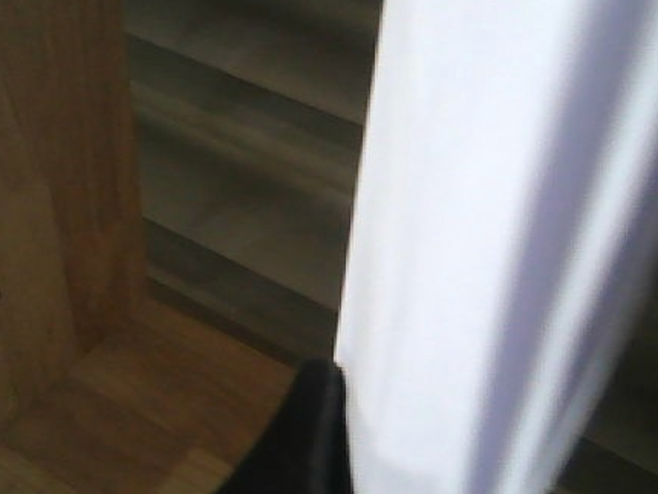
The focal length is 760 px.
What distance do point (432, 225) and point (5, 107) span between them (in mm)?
394

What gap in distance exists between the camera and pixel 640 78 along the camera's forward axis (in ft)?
0.19

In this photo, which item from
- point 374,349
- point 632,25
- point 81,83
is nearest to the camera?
point 632,25

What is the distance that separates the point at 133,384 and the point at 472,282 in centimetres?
57.1

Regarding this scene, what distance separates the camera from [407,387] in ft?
0.26

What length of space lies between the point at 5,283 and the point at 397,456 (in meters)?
0.45

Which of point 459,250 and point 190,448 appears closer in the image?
point 459,250

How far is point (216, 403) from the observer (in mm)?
594

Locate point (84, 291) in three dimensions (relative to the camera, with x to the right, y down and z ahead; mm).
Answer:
(-178, 32, 562)

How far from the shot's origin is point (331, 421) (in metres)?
0.10

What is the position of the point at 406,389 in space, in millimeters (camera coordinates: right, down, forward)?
(8, 15, 79)

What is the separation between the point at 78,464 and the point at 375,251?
0.53 meters

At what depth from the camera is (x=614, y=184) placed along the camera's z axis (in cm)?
6.0

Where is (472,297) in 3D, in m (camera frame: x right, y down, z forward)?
(0.013, 0.005, 0.068)

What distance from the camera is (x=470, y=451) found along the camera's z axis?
4.09 inches

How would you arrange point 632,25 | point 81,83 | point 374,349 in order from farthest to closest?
point 81,83, point 374,349, point 632,25

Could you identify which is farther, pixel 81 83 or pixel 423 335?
pixel 81 83

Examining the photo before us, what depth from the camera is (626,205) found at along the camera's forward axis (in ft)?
0.20

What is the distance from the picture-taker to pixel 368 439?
0.293 ft

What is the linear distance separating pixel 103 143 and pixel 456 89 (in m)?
0.47

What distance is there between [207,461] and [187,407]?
53mm

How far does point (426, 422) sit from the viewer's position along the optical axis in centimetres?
7.7
